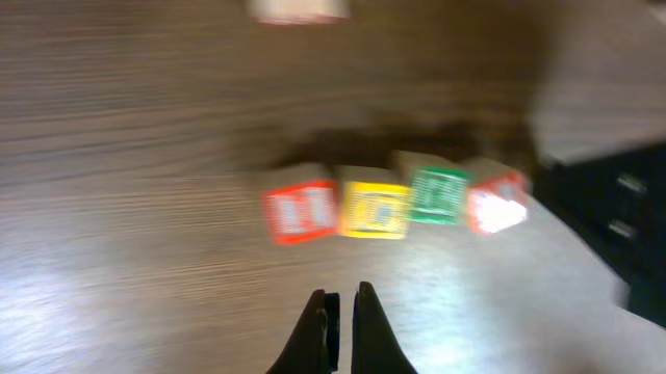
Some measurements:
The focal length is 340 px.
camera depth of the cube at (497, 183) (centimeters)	18.6
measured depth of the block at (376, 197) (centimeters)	16.8
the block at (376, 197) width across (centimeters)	3.3
